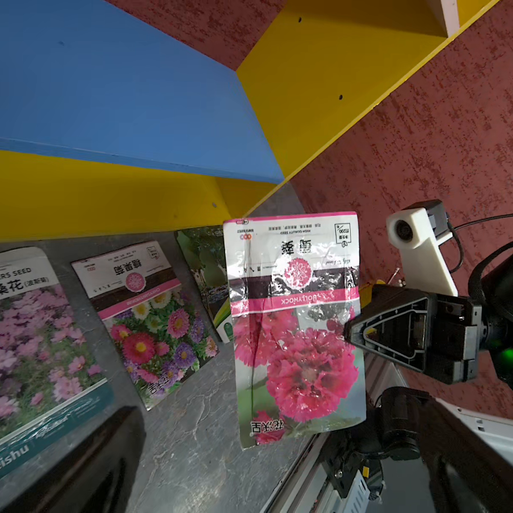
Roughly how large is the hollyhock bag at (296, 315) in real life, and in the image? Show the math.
Actual size: about 16.3 cm
Endpoints: (289, 216), (306, 434)
Apparent size = sqrt((306 - 289)^2 + (434 - 216)^2) = 219 px
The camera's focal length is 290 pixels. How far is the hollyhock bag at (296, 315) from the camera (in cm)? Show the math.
Distance from the camera = focal length * actual size / apparent size = 290 * 16.3 / 219 = 21.6 cm
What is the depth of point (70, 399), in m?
0.263
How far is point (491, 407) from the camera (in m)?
0.680
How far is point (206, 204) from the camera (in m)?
0.493
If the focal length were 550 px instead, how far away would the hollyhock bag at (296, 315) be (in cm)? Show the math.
Distance from the camera = focal length * actual size / apparent size = 550 * 16.3 / 219 = 40.9 cm
